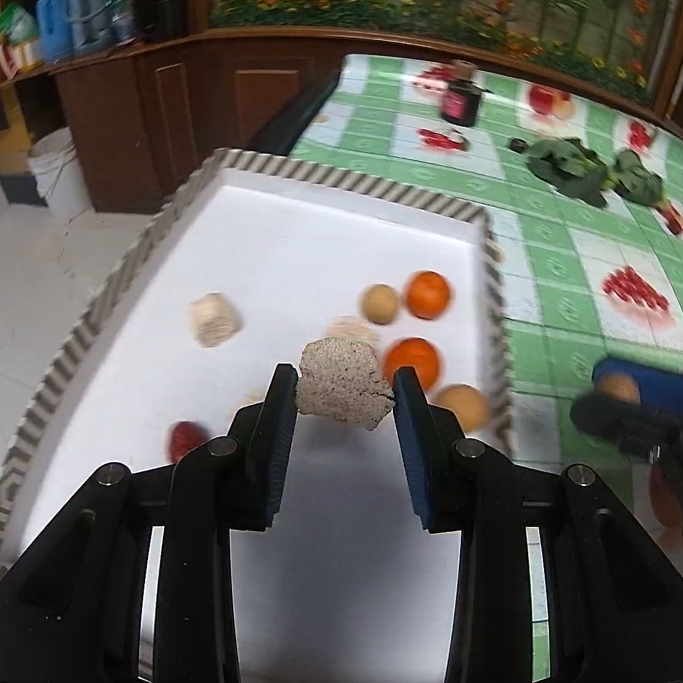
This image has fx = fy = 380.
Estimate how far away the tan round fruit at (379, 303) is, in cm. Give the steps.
True size: about 2.4 cm
Edges: (360, 297), (398, 310)
Apparent size = sqrt((398 - 360)^2 + (310 - 297)^2) = 40 px
Depth = focal length * true size / apparent size = 380 * 2.4 / 40 = 22.8 cm
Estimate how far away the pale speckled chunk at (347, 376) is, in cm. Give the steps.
True size: about 2.7 cm
Edges: (337, 421), (356, 340)
Apparent size = sqrt((356 - 337)^2 + (421 - 340)^2) = 83 px
Depth = focal length * true size / apparent size = 380 * 2.7 / 83 = 12.4 cm
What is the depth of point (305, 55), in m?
1.11
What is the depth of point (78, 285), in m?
1.20
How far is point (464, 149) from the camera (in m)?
0.43
